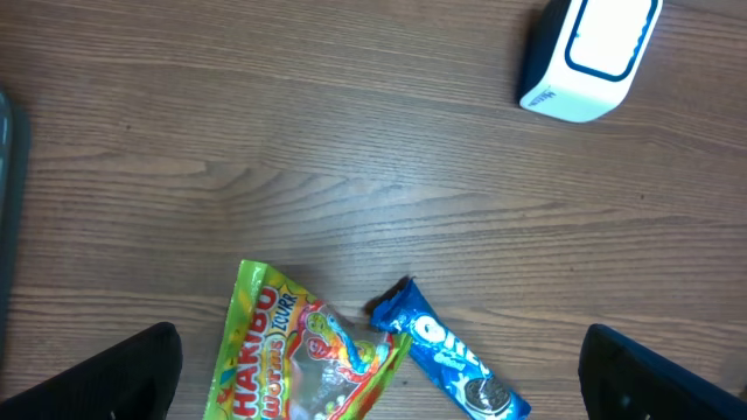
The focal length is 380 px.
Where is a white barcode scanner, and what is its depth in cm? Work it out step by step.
Pixel: (592, 33)
Edge pixels: (534, 35), (637, 69)
Span in pixels = √((637 - 534)² + (69 - 35)²) = 108 px
Real span ≈ 10.4 cm
Depth = focal length × real span / span in pixels = 380 × 10.4 / 108 = 36.6 cm
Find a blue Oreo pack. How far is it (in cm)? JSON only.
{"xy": [458, 372], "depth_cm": 35.1}
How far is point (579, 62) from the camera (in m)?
0.349
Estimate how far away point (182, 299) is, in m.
0.341
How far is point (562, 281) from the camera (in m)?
0.414
